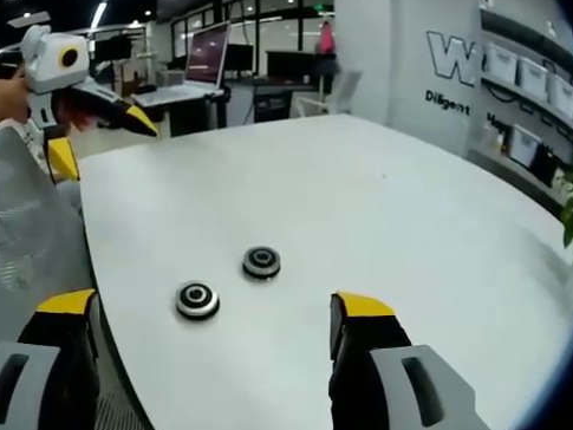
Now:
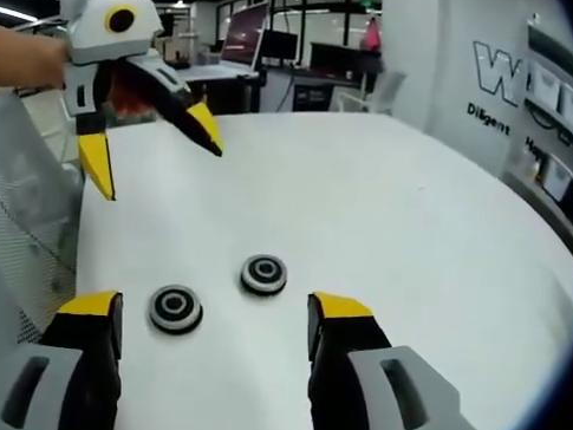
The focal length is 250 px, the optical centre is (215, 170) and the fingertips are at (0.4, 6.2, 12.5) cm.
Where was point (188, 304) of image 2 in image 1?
[207, 293]
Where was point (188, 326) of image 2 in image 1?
[209, 312]
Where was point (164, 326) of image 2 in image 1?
[190, 314]
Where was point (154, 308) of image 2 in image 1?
[179, 300]
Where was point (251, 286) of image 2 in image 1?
[252, 272]
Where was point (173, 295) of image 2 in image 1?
[194, 288]
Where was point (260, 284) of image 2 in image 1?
[260, 269]
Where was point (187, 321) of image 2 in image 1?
[208, 308]
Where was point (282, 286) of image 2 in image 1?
[278, 269]
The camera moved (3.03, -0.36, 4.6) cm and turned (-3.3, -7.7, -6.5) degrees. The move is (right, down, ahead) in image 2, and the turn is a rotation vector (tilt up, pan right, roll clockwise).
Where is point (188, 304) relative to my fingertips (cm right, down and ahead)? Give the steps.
Match in image 1: (207, 293)
Lens distortion: noticeable, but triangulation still works here
Without the rotation = (207, 293) rotated by (3.3, 7.7, 6.5) degrees = (228, 276)
Parallax in x = 228 - 188 = 40 px
Pixels from centre = 228 - 215 = 13 px
Depth = (focal length * move right - pixels from centre * move ahead) / parallax = (250 * 3.03 - 13 * 4.6) / 40 = (757.5 - 59.8) / 40 = 697.7 / 40 = 17.4 cm
Right of the camera ~ -2.1 cm
Down from the camera ~ 10.3 cm
Offset = (right, down, depth) - fingertips = (-2.1, 10.3, 17.4) - (0.4, 6.2, 12.5) = (-2.5, 4.1, 4.9) cm
Between the fingers? no
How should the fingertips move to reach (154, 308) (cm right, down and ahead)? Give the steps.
Match in image 1: (179, 300)
Lens distortion: noticeable, but triangulation still works here
Without the rotation = (179, 300) rotated by (3.3, 7.7, 6.5) degrees = (200, 278)
Parallax in x = 200 - 154 = 46 px
Pixels from centre = 200 - 215 = -15 px
Depth = (focal length * move right - pixels from centre * move ahead) / parallax = (250 * 3.03 - (-15) * 4.6) / 46 = (757.5 - (-69)) / 46 = 826.5 / 46 = 18.0 cm
Right of the camera ~ -5.1 cm
Down from the camera ~ 11.4 cm
Offset = (right, down, depth) - fingertips = (-5.1, 11.4, 18.0) - (0.4, 6.2, 12.5) = (-5.5, 5.2, 5.5) cm
Between the fingers? no
